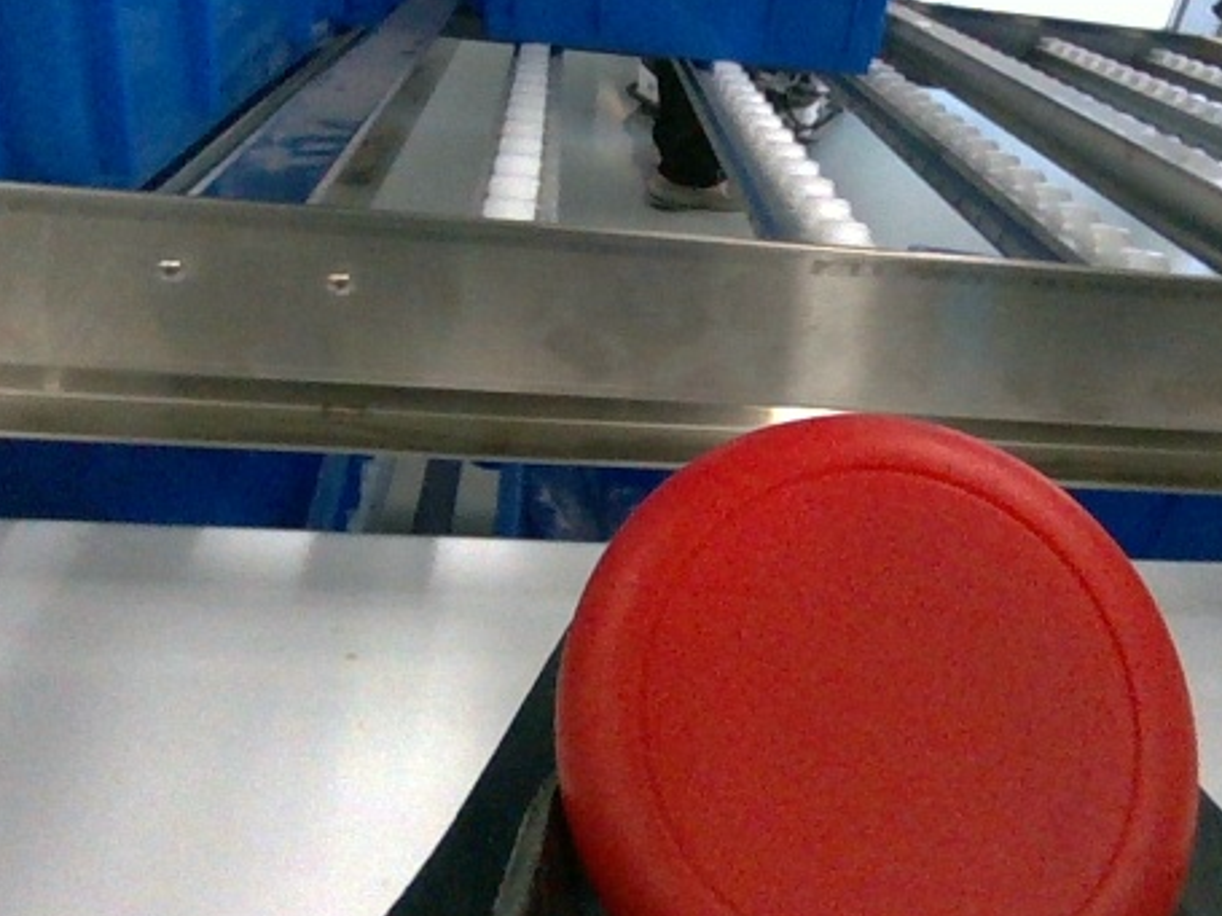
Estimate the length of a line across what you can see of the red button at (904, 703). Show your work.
Physical span ≈ 3.9 cm
Edges: (557, 703), (1191, 703)
Span in pixels = 1191 − 557 = 634 px
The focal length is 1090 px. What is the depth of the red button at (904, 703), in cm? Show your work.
Distance from the camera = focal length × physical span ÷ span in pixels = 1090 × 3.9 ÷ 634 = 6.7 cm
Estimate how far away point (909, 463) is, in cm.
6.9
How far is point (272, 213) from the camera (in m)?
0.358
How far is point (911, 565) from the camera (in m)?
0.067
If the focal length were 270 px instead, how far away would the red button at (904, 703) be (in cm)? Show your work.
Distance from the camera = focal length × physical span ÷ span in pixels = 270 × 3.9 ÷ 634 = 1.7 cm
